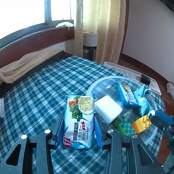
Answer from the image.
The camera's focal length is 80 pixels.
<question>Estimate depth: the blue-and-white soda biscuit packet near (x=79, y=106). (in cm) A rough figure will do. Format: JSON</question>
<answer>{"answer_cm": 11}</answer>
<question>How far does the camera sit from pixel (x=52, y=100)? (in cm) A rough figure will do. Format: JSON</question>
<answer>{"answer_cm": 22}</answer>
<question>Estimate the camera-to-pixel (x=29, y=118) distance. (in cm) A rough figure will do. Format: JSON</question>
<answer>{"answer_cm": 17}</answer>
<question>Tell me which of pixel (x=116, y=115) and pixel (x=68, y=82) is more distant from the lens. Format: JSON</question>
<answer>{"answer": "pixel (x=68, y=82)"}</answer>
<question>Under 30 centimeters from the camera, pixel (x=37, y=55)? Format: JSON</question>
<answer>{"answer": false}</answer>
